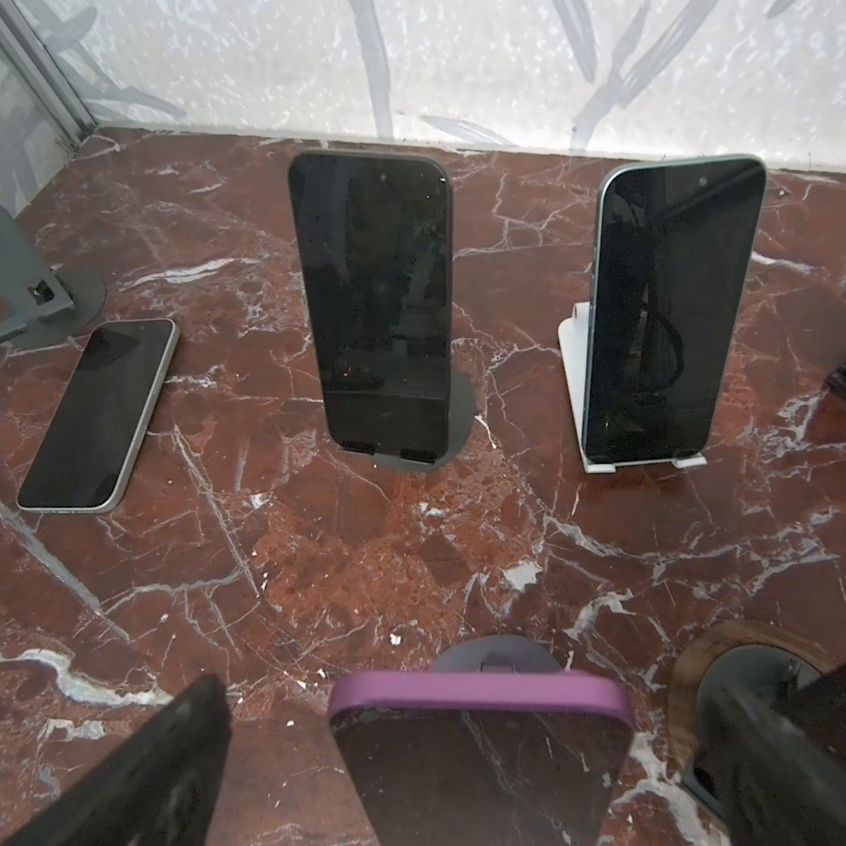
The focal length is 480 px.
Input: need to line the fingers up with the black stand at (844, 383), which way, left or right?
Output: right
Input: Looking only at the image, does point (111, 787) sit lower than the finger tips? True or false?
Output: true
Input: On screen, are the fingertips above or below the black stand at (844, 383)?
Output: below
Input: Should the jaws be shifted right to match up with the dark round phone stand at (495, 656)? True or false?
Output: true
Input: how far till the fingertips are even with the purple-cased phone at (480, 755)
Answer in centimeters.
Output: 0.8 centimeters
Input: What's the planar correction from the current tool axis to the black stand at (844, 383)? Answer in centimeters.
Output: right 24.3 centimeters, down 2.3 centimeters
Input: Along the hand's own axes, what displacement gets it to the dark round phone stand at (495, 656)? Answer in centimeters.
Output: right 2.2 centimeters, down 12.9 centimeters, forward 11.4 centimeters
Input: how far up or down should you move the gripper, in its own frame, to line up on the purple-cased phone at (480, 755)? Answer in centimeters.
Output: down 3.1 centimeters
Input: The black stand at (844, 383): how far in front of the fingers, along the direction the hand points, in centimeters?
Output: 21.1 centimeters
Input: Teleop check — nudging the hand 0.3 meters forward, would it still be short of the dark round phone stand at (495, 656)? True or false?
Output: false
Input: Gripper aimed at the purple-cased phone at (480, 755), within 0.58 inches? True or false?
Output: false
